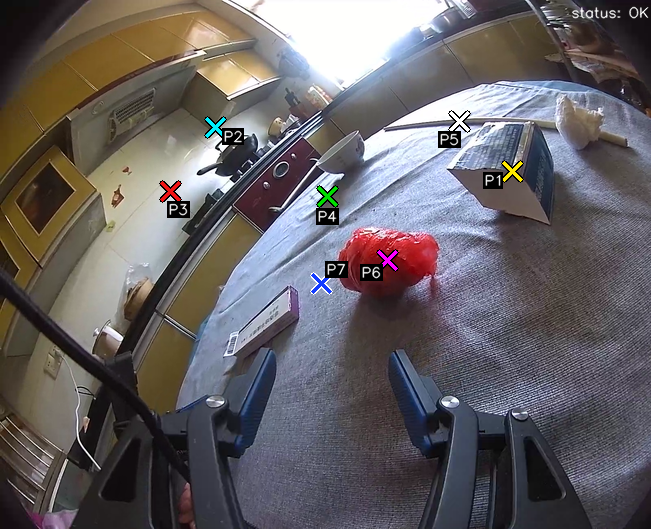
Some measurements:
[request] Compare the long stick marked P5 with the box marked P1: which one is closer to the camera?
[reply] The box.
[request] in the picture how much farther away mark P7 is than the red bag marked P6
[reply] Approx. 12.3 centimetres.
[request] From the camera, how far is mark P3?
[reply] Approx. 111.9 centimetres.
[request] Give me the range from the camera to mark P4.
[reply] Approx. 47.2 centimetres.
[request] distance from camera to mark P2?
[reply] Approx. 134.0 centimetres.
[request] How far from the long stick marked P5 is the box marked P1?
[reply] Approx. 25.8 centimetres.
